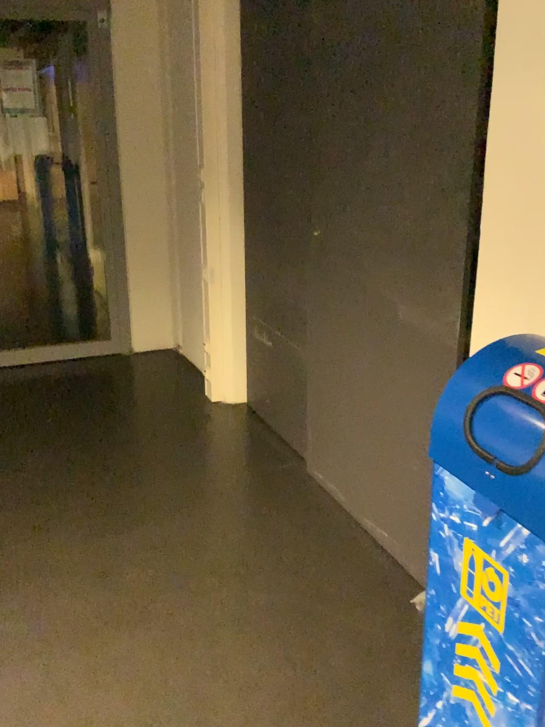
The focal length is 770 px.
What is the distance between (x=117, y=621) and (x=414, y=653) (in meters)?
0.90

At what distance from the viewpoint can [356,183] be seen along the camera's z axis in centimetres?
264

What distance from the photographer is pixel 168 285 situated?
4868 millimetres

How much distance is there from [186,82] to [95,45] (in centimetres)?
83

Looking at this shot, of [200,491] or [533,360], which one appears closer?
[533,360]

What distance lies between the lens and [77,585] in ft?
8.44

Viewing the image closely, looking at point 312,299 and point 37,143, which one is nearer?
point 312,299

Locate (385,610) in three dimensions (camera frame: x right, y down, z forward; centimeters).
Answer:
(36, 78, 243)

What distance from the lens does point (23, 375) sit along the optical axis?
15.3 feet

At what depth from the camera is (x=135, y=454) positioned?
11.6ft

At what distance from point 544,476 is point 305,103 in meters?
2.13

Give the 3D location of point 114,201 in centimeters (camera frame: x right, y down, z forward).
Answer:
(-98, -100, 474)

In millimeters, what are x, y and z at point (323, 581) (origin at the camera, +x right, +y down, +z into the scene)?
(171, 728, 2573)

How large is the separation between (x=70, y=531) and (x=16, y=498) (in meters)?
0.39

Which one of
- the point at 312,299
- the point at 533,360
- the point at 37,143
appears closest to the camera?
the point at 533,360

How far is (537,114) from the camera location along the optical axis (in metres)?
1.69

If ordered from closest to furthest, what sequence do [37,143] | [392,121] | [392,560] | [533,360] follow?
[533,360] < [392,121] < [392,560] < [37,143]

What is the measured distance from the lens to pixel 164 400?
4.22 meters

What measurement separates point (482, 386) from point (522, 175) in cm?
61

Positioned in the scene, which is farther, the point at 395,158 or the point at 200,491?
the point at 200,491

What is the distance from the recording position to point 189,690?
2.10 m

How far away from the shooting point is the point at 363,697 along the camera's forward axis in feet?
6.80

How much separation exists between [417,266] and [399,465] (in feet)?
2.24
